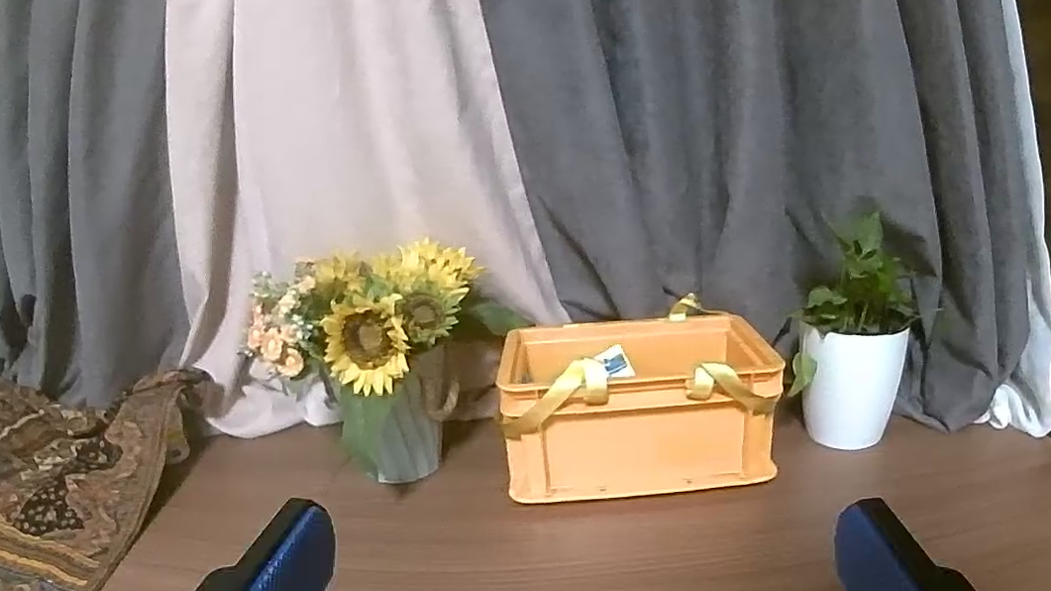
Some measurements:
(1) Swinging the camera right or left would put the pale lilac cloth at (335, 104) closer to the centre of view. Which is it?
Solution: left
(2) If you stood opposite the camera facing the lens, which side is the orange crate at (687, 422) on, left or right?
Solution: left
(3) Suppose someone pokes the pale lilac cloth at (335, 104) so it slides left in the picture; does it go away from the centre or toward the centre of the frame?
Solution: away from the centre
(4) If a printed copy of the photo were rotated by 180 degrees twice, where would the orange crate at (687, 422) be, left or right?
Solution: right
